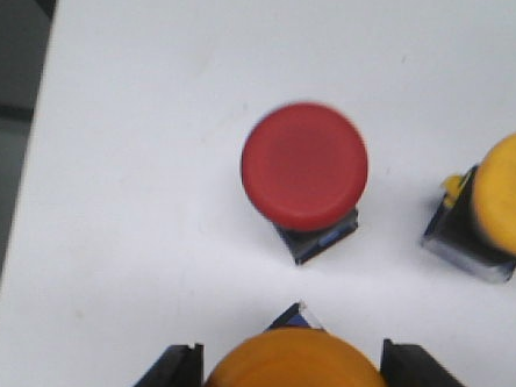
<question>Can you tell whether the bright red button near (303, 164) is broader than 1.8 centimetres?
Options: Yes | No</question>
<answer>Yes</answer>
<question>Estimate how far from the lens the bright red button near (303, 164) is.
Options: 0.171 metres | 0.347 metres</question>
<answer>0.171 metres</answer>
